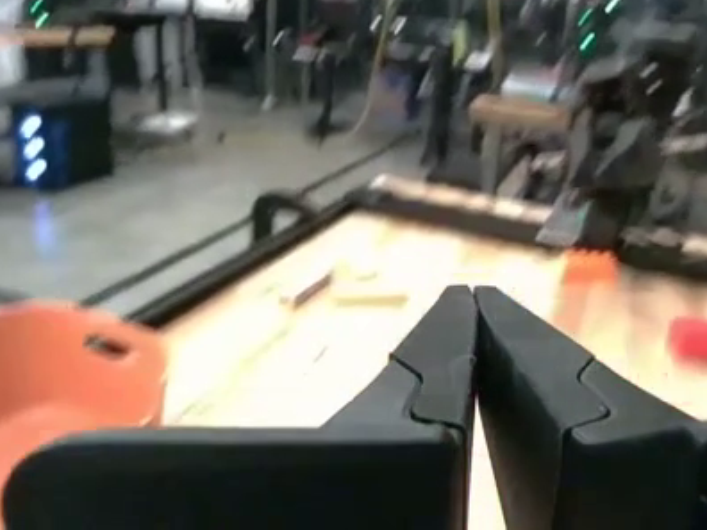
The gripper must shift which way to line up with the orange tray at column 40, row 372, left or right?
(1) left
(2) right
1
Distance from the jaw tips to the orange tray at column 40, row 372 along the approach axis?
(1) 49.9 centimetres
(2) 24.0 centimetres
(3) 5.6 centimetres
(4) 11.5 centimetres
2
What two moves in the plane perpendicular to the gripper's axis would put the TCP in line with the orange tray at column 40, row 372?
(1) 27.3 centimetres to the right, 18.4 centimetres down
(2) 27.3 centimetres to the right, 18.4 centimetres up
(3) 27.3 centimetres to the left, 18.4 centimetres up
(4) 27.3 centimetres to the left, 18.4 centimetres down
4
